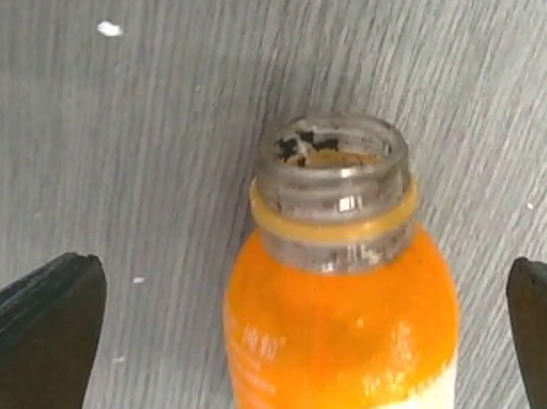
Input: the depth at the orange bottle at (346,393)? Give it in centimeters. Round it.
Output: Roughly 15 cm.
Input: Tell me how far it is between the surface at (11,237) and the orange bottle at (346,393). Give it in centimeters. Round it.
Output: Close to 11 cm.
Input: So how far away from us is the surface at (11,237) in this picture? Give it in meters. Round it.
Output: The depth is 0.21 m.
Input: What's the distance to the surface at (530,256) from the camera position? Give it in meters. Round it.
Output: About 0.23 m.
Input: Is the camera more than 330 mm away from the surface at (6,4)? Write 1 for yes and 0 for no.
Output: 0
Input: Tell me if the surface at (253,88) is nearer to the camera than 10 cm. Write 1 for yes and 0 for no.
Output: 0
